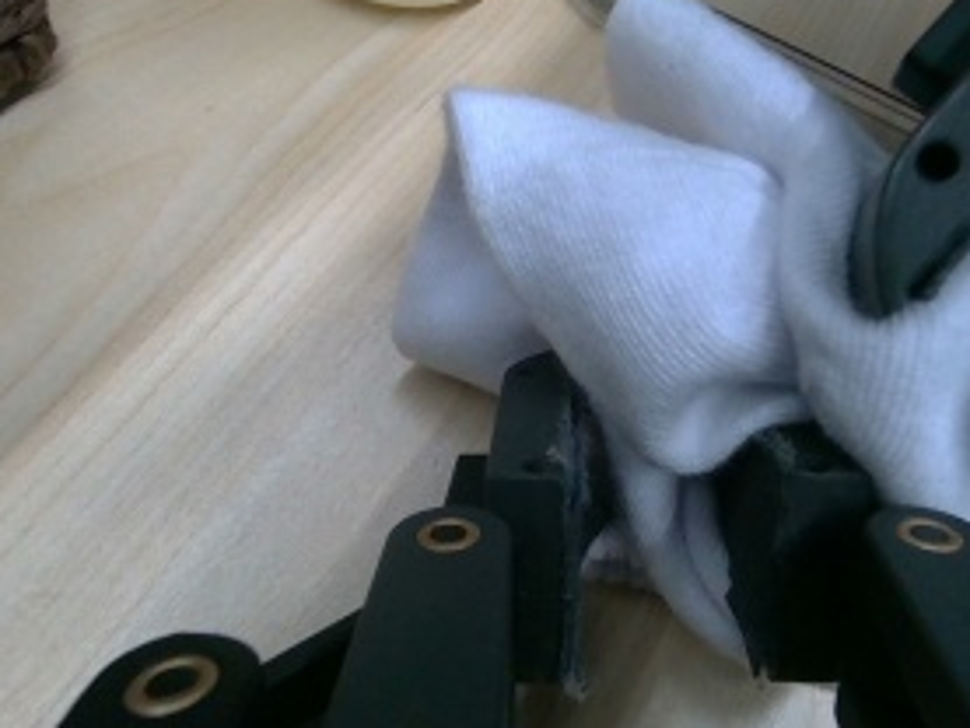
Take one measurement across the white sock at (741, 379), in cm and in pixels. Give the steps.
Real span ≈ 5.1 cm
Edges: (635, 559), (879, 150)
Span in pixels = √((879 − 635)² + (559 − 150)²) = 476 px
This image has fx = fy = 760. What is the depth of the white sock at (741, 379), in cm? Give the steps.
Depth = focal length × real span / span in pixels = 760 × 5.1 / 476 = 8.1 cm
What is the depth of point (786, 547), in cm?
7.0
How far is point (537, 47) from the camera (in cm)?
16.1
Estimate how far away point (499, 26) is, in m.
0.162
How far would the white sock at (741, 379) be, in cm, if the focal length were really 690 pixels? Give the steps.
Depth = focal length × real span / span in pixels = 690 × 5.1 / 476 = 7.4 cm
